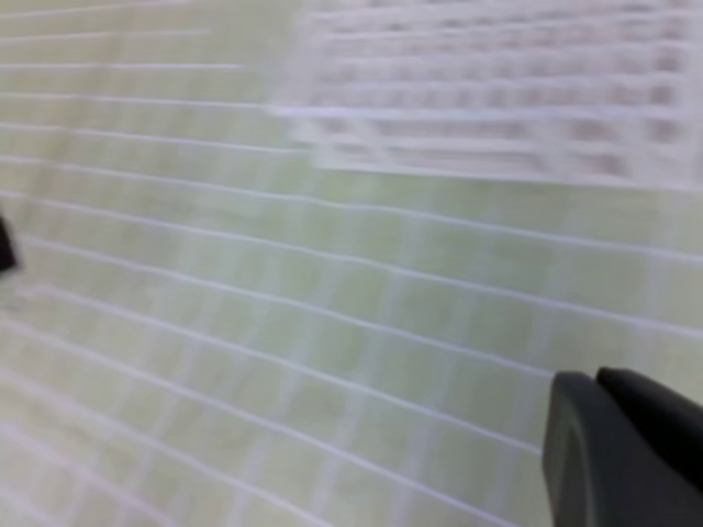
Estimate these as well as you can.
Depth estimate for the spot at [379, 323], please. About 0.408 m.
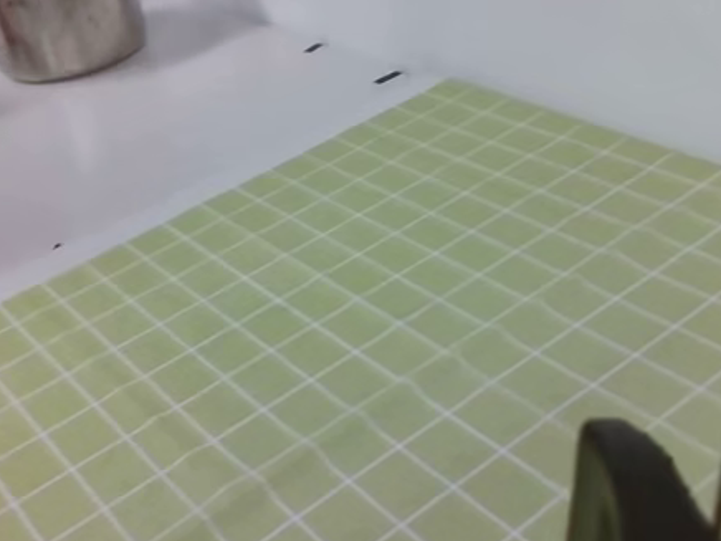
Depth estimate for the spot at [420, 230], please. About 0.799 m.
